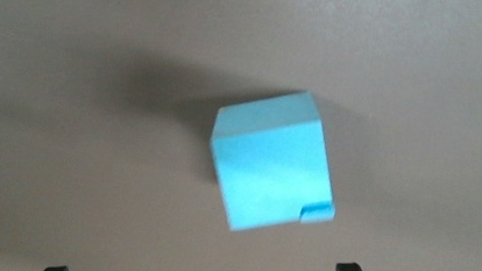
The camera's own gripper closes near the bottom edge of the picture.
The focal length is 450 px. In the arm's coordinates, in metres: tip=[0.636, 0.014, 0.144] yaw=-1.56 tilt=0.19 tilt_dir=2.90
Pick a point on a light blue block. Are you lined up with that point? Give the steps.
Light blue block: pixel (269, 151)
Going straight down, the gripper lands at: (222, 160)
Gap right in the picture ≈ 0.027 m
Gap up in the picture ≈ 0.006 m
Picture right, in the arm's axes = (cos(yaw), sin(yaw)) = (cos(-1.56), sin(-1.56)) = (0.011, -1.000)
Picture up, in the arm's axes = (-sin(yaw), cos(yaw)) = (1.000, 0.011)
Move = gap right * picture right + gap up * picture up = 0.027 * (0.011, -1.000) + 0.006 * (1.000, 0.011) = (0.006, -0.027) m
Goal = tip + move = (0.636, 0.014) + (0.006, -0.027) = (0.642, -0.013) m
Distance to move = sqrt(0.006^2 + (-0.027)^2) = 0.028 m
Lined up (within 0.02 m)? 0.028 >= 0.02, so no
